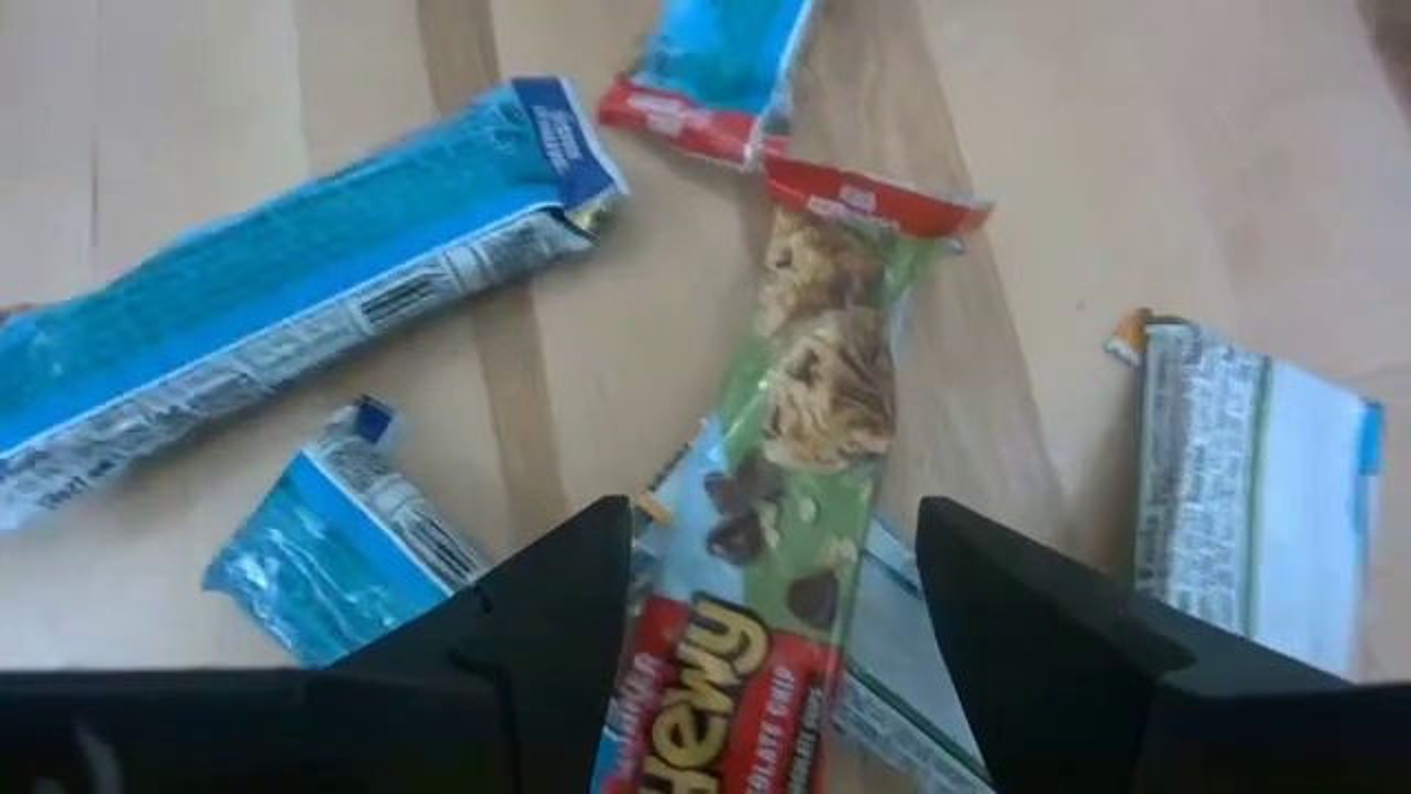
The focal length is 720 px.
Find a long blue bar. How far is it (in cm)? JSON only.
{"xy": [267, 290], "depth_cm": 12.3}
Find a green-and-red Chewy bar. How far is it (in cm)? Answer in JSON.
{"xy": [794, 473], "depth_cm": 10.7}
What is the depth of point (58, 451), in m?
0.120
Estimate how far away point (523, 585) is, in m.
0.074
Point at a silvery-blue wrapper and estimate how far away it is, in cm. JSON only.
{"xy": [1235, 508], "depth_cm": 10.7}
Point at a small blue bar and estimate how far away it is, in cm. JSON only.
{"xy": [706, 56], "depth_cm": 13.6}
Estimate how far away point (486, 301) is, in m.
0.143
